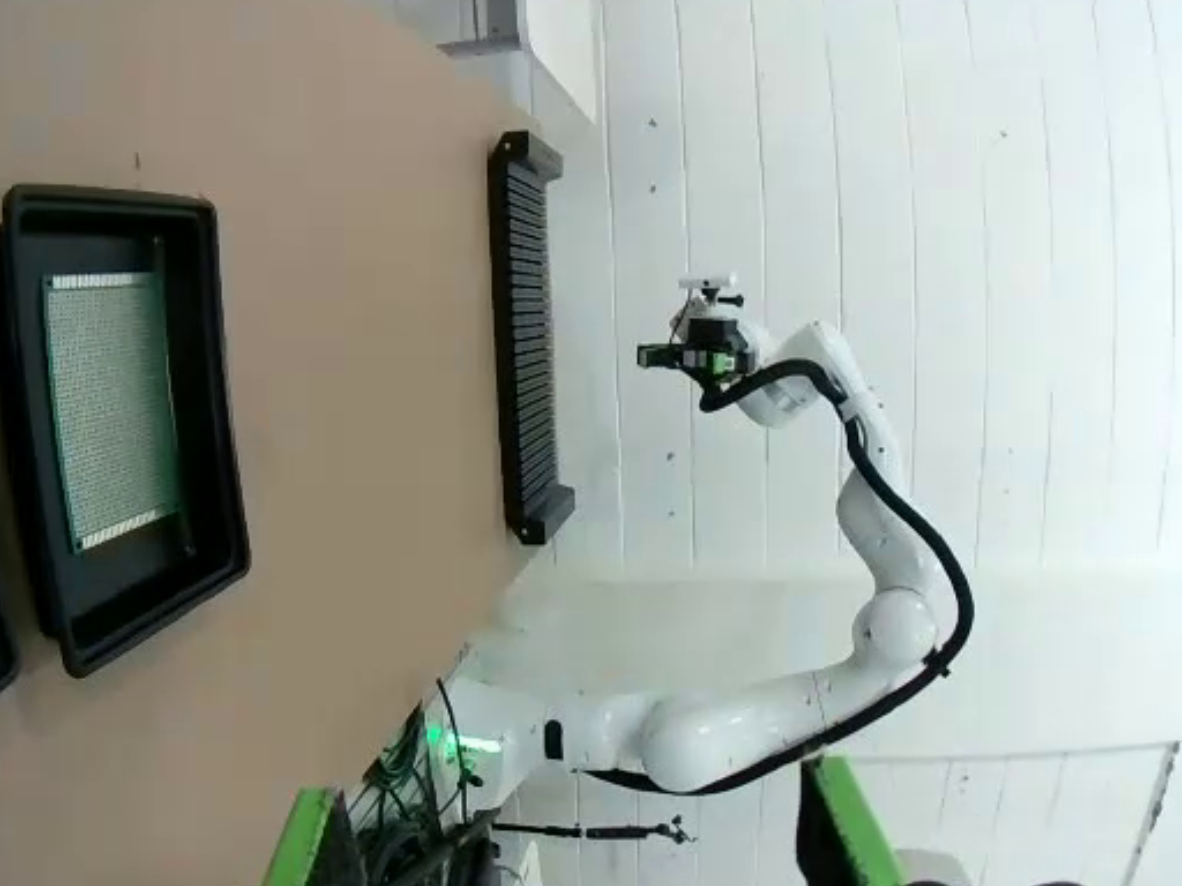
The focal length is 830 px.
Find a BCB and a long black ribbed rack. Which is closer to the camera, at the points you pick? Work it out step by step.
BCB: at (105, 409), depth ≈ 32.8 cm
Long black ribbed rack: at (529, 338), depth ≈ 99.0 cm
Compare the depths: 32.8 < 99.0
Answer: BCB
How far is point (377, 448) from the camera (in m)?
0.630
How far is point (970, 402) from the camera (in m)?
2.040
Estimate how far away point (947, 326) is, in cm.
200.1
